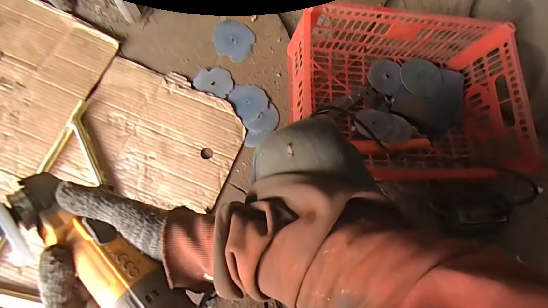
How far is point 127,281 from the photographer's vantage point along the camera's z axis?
244 mm

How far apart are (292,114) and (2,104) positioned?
1.841ft

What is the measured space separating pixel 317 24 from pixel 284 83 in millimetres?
135

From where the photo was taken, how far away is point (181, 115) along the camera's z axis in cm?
57.1

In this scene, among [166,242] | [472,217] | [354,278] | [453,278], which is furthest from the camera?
[472,217]

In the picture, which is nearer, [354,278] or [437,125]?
[354,278]

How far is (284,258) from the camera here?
0.230m

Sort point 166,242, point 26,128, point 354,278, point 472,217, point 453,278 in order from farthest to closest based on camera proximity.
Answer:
point 472,217
point 26,128
point 166,242
point 354,278
point 453,278

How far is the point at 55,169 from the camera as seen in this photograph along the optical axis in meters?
0.516

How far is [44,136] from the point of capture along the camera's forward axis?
525mm

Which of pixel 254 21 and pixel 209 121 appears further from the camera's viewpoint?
pixel 254 21

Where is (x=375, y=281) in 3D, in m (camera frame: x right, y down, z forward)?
(0.073, 0.093, 0.199)

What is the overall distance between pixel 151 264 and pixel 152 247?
0.059 ft

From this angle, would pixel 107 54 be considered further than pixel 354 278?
Yes

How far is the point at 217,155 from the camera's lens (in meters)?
0.557

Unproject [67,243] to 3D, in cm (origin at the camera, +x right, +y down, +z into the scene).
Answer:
(-18.9, 8.2, 25.2)

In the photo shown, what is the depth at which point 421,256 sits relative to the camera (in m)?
0.196

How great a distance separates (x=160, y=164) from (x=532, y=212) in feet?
2.688

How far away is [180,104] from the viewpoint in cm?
57.7

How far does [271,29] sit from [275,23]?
1.8 centimetres

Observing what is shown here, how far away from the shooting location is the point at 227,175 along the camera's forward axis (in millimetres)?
549

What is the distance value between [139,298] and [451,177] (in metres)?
0.596

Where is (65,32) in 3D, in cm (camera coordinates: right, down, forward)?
(-43.5, -25.5, 57.4)
